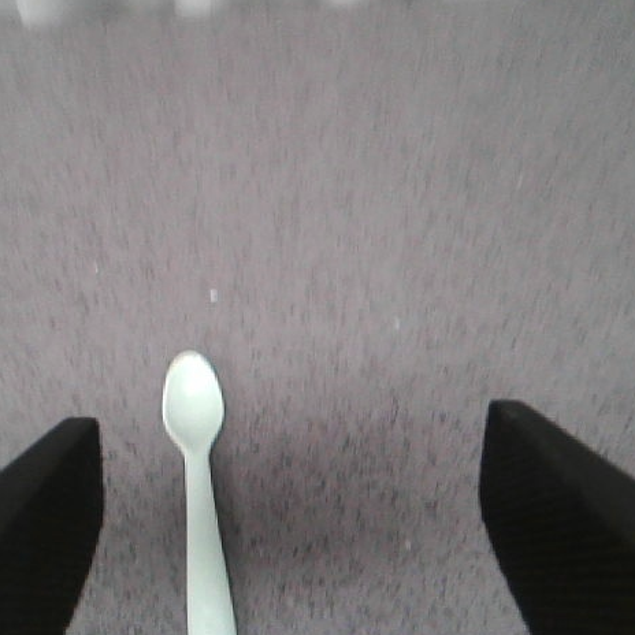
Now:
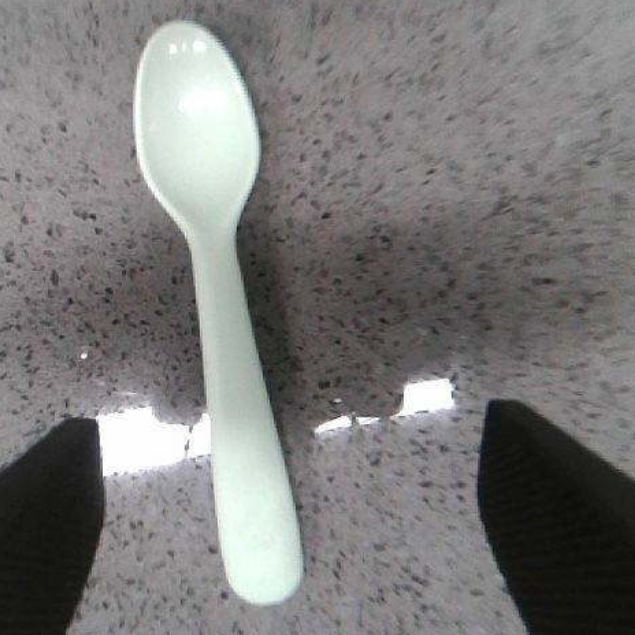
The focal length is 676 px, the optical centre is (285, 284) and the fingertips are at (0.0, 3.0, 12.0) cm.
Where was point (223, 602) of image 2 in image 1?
out of view
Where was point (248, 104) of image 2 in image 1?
[219, 391]
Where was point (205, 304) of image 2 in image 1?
[191, 488]
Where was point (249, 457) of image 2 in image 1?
[208, 579]
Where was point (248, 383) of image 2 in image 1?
[209, 534]
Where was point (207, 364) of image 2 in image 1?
[188, 524]
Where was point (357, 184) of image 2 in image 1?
[273, 430]
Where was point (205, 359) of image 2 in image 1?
[188, 521]
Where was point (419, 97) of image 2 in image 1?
[304, 390]
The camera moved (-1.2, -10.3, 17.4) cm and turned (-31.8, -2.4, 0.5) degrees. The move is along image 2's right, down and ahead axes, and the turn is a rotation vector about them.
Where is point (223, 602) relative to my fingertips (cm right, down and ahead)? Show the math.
In image 1: out of view, so can't triangulate
Depth by eye ~ 20.4 cm
Right of the camera = (x - centre x) * depth / focal length = (223 - 285) * 20.4 / 676 = -1.9 cm
Down from the camera = (y - centre y) * depth / focal length = (602 - 284) * 20.4 / 676 = 9.6 cm
From the fingertips = (right, down, depth) - fingertips = (-1.9, 9.6, 20.4) - (0.0, 3.0, 12.0) = (-1.9, 6.6, 8.4) cm
If I closed now, would that point be between the fingertips? no
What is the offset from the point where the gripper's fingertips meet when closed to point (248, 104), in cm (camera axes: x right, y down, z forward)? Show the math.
In image 1: (219, 391)
Lens distortion: small
With the camera's turn undone = (219, 391) rotated by (31.8, 2.4, -0.5) degrees = (244, 1)
Shift in y = 1 - 104 = -103 px
Pixels from centre = 1 - 284 = -283 px
Depth = (focal length * move down - pixels from centre * move ahead) / shift = (676 * (-10.3) - (-283) * 17.4) / (-103) = (-6962.8 - (-4924.2)) / (-103) = -2038.6 / (-103) = 19.8 cm
Right of the camera = (x - centre x) * depth / focal length = (248 - 285) * 19.8 / 676 = -1.1 cm
Down from the camera = (y - centre y) * depth / focal length = (104 - 284) * 19.8 / 676 = -5.3 cm
From the fingertips = (right, down, depth) - fingertips = (-1.1, -5.3, 19.8) - (0.0, 3.0, 12.0) = (-1.1, -8.3, 7.8) cm
If I closed now, would that point be between the fingertips? no
